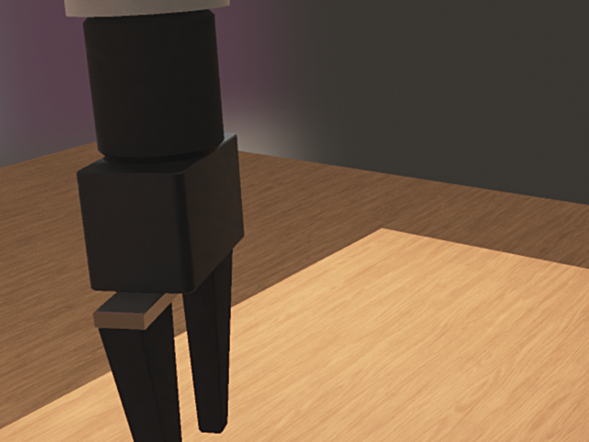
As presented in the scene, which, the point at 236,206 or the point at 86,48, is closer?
the point at 86,48

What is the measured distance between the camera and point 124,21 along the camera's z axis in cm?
29.5

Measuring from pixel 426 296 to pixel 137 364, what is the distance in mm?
1102

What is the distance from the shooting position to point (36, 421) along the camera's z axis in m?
1.069

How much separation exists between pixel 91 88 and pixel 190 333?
11.4cm

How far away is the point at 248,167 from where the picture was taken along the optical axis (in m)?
5.491

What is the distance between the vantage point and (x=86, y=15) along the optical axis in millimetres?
293

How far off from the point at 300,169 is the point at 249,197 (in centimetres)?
59.1

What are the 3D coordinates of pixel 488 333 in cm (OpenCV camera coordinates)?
(26.5, 15.4, 124.2)

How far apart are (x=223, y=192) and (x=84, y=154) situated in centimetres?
580.6

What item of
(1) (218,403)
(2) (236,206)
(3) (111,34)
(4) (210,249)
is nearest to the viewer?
(3) (111,34)

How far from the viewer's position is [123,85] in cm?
30.0

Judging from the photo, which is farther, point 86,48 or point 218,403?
point 218,403

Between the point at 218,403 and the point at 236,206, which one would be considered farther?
the point at 218,403

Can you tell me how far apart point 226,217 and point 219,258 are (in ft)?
0.056

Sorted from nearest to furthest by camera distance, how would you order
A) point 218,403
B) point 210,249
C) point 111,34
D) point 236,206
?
point 111,34, point 210,249, point 236,206, point 218,403

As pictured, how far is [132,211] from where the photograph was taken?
30.1 cm

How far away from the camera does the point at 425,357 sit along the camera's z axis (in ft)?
3.879

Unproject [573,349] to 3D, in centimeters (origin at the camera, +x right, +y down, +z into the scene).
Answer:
(36.6, 16.8, 118.8)

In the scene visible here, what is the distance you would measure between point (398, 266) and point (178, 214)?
1213 millimetres

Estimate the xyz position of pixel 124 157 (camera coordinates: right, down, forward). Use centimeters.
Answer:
(-5.8, -2.1, 30.9)

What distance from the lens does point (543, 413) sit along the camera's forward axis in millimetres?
1040

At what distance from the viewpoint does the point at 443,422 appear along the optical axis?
3.385 ft
